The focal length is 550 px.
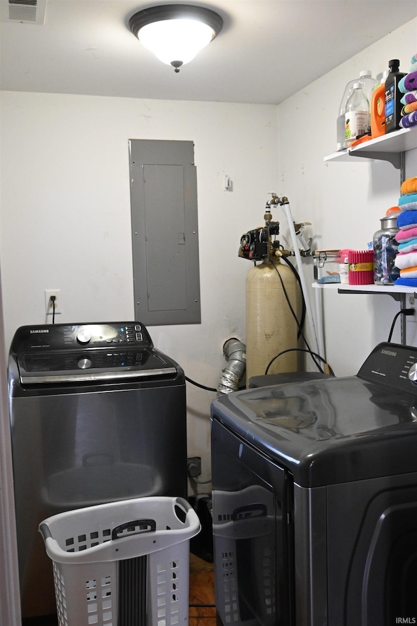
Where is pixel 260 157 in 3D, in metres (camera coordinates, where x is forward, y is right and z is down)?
(3.04, 0.29, -0.86)

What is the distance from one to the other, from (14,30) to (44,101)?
2.56ft

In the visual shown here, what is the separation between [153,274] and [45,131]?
892 mm

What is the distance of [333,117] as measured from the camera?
2.47 metres

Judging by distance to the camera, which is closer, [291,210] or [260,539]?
[260,539]

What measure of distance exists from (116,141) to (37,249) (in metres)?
0.69

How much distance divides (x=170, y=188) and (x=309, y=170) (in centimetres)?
73

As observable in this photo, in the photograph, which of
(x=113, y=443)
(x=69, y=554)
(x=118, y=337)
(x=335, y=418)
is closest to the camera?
(x=335, y=418)

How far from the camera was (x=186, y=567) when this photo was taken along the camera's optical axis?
1.90 m

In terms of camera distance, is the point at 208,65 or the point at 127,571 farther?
the point at 208,65

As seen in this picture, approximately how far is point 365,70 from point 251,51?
0.46 m

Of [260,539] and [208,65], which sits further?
[208,65]

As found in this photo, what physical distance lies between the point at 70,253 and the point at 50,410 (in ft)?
3.33

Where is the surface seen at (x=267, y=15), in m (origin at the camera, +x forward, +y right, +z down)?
(1.88, 0.20, -1.02)

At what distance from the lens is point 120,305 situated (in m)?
2.89

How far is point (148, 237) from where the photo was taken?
2.90m

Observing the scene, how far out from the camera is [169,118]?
2.90 m

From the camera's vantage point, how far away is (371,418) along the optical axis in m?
1.36

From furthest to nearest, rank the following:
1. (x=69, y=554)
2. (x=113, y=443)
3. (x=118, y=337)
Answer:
(x=118, y=337) → (x=113, y=443) → (x=69, y=554)

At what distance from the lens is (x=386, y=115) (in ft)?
5.67

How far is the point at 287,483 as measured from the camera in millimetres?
1242

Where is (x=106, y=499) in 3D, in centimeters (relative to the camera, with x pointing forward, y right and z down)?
(213, -40, 72)

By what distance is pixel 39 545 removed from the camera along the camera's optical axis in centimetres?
205
